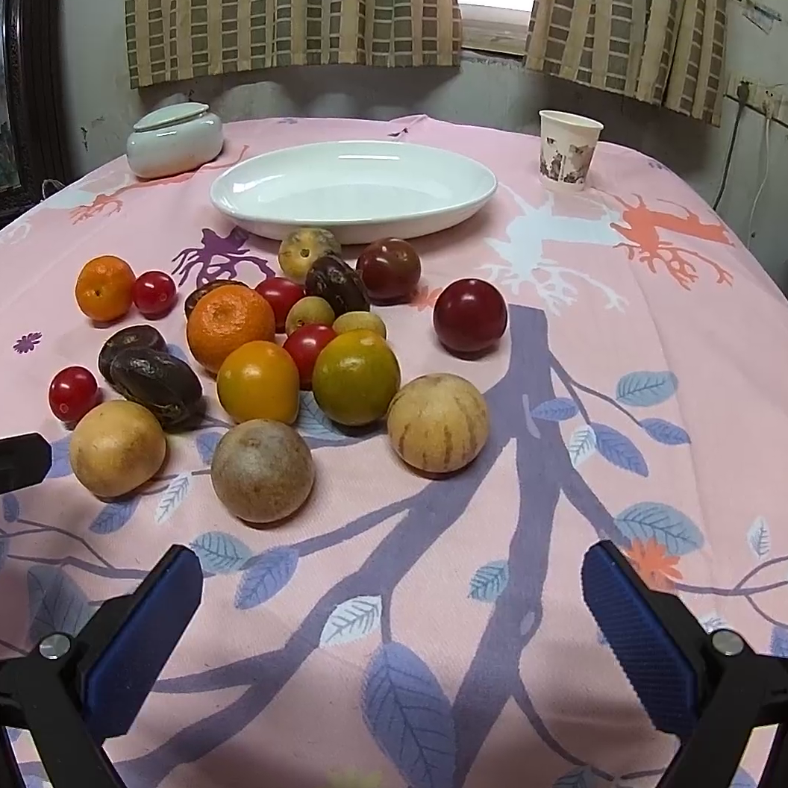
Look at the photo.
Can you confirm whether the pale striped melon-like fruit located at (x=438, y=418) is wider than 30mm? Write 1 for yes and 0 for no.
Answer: 1
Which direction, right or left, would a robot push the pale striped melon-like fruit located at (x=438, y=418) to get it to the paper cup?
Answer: right
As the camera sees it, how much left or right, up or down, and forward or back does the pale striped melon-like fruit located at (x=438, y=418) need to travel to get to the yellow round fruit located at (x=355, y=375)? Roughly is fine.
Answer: left by 33mm; up by 18mm; forward by 16mm
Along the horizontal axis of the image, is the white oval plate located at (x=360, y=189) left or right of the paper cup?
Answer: left
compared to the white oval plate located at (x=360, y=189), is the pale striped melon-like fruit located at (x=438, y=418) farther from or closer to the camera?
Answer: closer
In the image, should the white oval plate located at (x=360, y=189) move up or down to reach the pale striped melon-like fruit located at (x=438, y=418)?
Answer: down
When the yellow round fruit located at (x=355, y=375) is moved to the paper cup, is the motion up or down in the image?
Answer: up
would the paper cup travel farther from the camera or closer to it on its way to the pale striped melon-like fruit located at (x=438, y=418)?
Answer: closer
